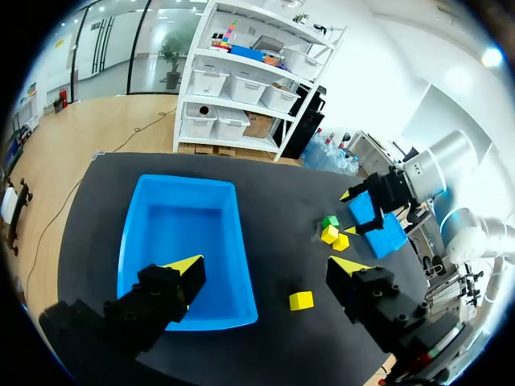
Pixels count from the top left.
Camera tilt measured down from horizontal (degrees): 43°
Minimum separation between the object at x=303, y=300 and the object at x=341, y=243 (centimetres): 15 centimetres
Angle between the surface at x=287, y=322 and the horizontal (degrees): 0°
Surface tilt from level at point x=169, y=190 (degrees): 89°
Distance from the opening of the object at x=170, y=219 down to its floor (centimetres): 7 centimetres
